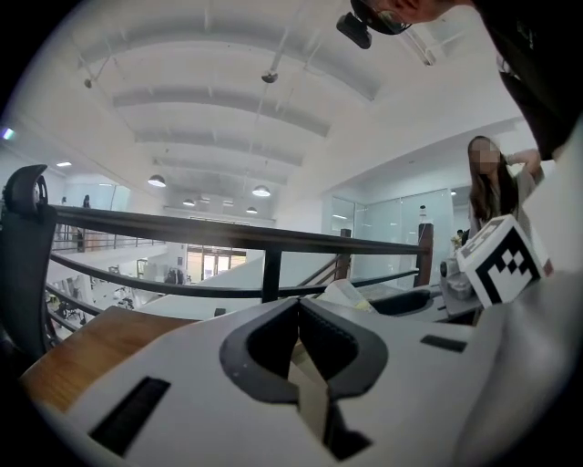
### Is the spot at column 250, row 295 more than 21 centimeters from where the picture was taken? (Y/N)
Y

### Is the spot at column 206, row 233 more than 68 centimeters from where the picture was taken? (Y/N)
N

### Is the spot at column 275, row 204 more than 300 centimeters from where the picture was taken? (Y/N)
Y

### Is the spot at column 372, row 246 more than 26 centimeters from where the picture was taken? (Y/N)
Y

### Is the spot at column 395, row 216 more than 760 centimeters from where the picture was taken? (Y/N)
N

### Is the spot at column 407, row 219 more than 200 centimeters from where the picture was taken? (Y/N)
Y

